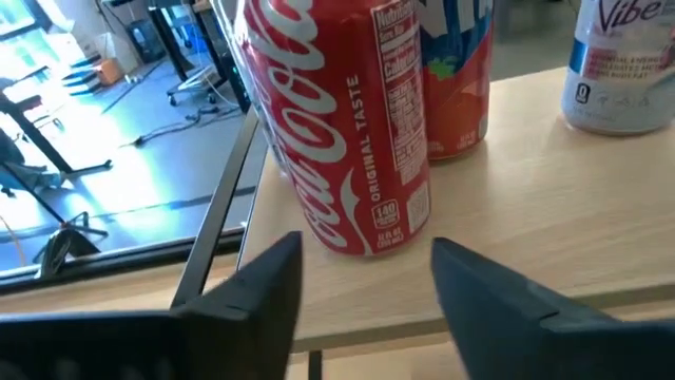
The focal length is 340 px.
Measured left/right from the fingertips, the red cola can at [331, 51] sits 14 millimetres left.
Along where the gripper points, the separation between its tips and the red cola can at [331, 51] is 13 millimetres.
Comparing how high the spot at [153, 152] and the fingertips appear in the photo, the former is higher.
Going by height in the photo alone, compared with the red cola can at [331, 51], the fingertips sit lower.
